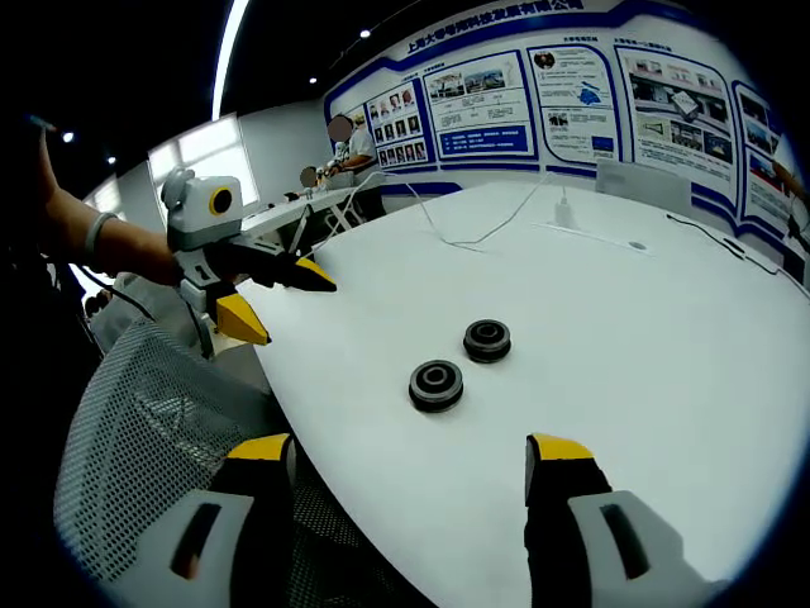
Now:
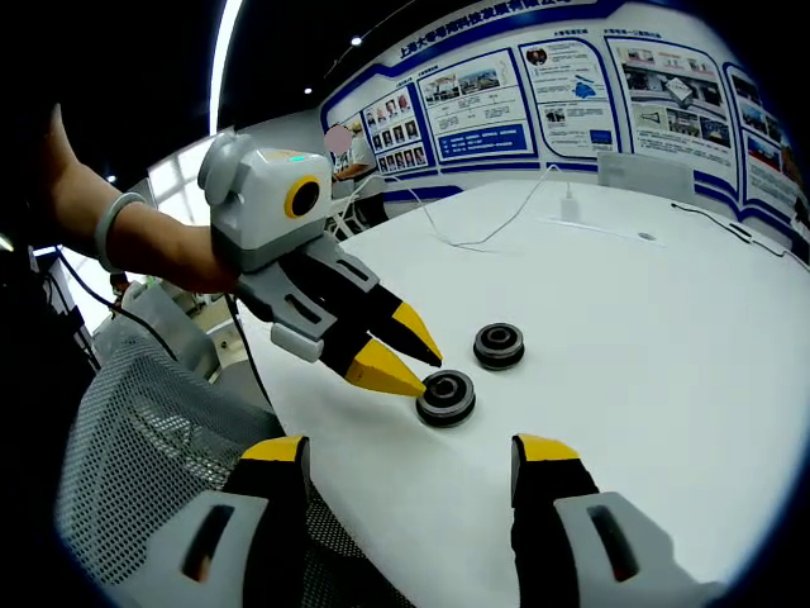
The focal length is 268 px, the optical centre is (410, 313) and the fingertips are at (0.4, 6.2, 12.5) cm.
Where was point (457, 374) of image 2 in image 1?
[447, 364]
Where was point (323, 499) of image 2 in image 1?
[318, 477]
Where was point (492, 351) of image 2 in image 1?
[481, 345]
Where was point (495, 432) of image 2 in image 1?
[484, 420]
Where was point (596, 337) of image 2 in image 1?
[581, 338]
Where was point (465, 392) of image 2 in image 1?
[454, 380]
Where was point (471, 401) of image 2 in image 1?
[460, 389]
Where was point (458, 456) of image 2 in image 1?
[447, 440]
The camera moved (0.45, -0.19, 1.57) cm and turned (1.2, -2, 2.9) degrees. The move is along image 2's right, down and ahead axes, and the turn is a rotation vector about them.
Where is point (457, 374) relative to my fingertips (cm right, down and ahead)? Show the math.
Same point in image 1: (447, 364)
Lens distortion: small
Without the rotation = (447, 364) rotated by (-1.2, 2, -2.9) degrees = (459, 368)
Parallax in y = 368 - 374 = -6 px, too small to triangulate
Depth by eye: about 19.7 cm
Right of the camera: about 3.6 cm
Down from the camera: about 4.6 cm
From the fingertips = (right, down, depth) - fingertips = (3.6, 4.6, 19.7) - (0.4, 6.2, 12.5) = (3.2, -1.6, 7.2) cm
Between the fingers? no
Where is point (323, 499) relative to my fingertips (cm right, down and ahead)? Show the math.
Same point in image 1: (318, 477)
Lens distortion: too large to triangulate
Depth by eye: about 14.8 cm
Right of the camera: about -6.1 cm
Down from the camera: about 13.1 cm
From the fingertips = (right, down, depth) - fingertips = (-6.1, 13.1, 14.8) - (0.4, 6.2, 12.5) = (-6.5, 6.9, 2.3) cm
Between the fingers? no
